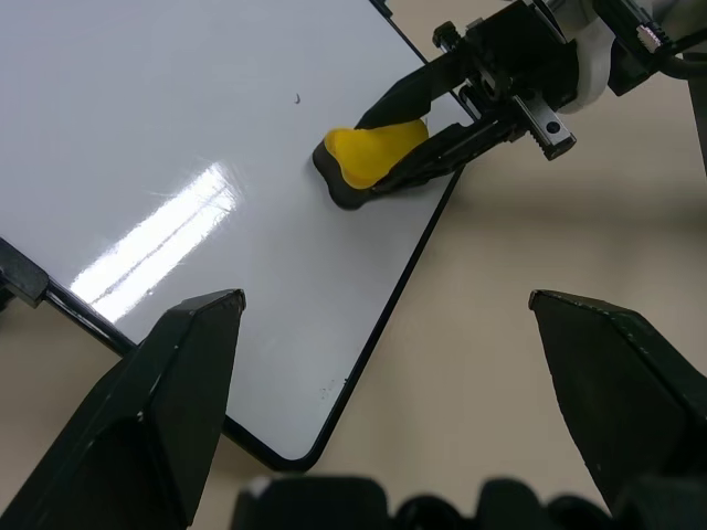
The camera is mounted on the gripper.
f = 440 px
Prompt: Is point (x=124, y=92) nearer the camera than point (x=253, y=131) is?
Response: Yes.

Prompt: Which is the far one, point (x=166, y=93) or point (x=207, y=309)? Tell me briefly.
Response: Point (x=166, y=93) is further.

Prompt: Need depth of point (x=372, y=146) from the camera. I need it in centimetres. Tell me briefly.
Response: 21.6 centimeters or so.

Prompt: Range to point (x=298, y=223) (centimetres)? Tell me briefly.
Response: Looks like 19.7 centimeters.

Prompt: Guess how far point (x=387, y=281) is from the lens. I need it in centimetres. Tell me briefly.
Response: About 21.6 centimeters from the camera.

